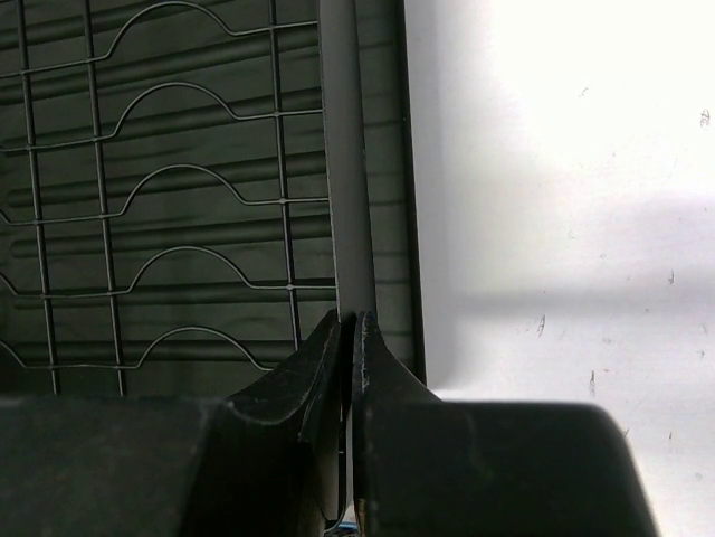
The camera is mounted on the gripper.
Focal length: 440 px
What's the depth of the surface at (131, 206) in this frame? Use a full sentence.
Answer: From where the picture was taken, the surface at (131, 206) is about 232 mm away.
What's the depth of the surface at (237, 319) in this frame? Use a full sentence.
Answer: From where the picture was taken, the surface at (237, 319) is about 220 mm away.
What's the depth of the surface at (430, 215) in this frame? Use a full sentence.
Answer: From where the picture was taken, the surface at (430, 215) is about 226 mm away.
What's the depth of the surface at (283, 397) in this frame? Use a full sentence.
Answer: From where the picture was taken, the surface at (283, 397) is about 77 mm away.
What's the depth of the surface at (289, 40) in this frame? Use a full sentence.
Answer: From where the picture was taken, the surface at (289, 40) is about 205 mm away.
